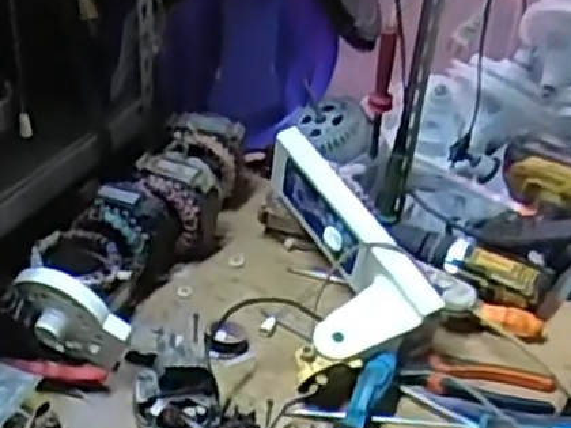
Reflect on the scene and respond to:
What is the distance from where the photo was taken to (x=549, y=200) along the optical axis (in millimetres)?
1164

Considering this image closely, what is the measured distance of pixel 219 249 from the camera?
1152 mm

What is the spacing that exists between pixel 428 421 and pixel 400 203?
0.411m

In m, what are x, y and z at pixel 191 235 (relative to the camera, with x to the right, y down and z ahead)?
(-0.117, 0.028, 1.110)

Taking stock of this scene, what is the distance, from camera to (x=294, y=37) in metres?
1.241

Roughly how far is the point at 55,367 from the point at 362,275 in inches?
14.30

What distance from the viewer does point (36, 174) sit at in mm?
1104

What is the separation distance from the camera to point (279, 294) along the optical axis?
112.3cm

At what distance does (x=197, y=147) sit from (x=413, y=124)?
282mm

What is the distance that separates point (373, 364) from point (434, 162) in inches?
19.86

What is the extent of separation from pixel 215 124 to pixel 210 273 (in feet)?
0.665

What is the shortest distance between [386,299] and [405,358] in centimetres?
6.7

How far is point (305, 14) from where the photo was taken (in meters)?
1.203

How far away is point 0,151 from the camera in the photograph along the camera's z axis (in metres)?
1.059

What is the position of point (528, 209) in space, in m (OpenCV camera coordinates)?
(0.298, -0.002, 1.159)

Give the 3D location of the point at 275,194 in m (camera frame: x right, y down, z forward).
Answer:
(-0.014, -0.022, 1.146)

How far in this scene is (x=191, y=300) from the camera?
42.24 inches

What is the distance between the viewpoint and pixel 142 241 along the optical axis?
3.386 feet
